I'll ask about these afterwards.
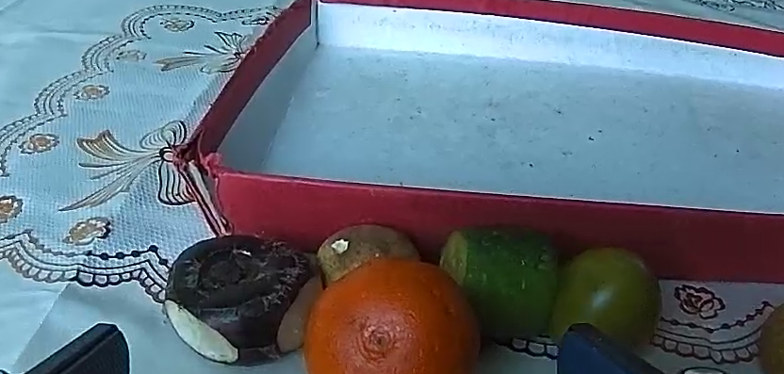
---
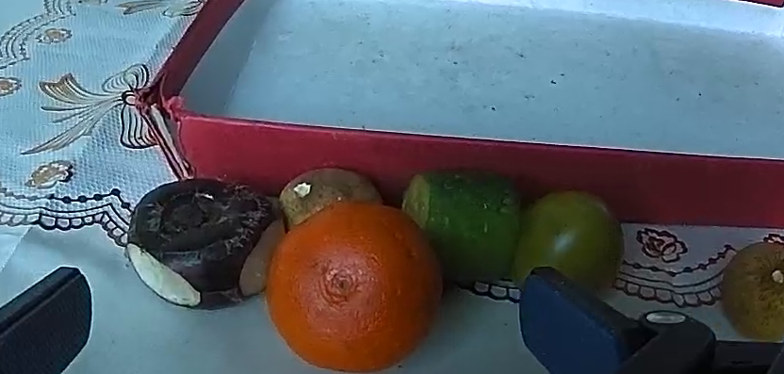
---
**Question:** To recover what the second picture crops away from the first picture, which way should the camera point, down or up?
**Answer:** Up.

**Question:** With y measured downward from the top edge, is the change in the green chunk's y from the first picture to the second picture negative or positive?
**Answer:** Negative.

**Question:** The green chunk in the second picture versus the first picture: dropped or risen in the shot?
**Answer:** Risen.

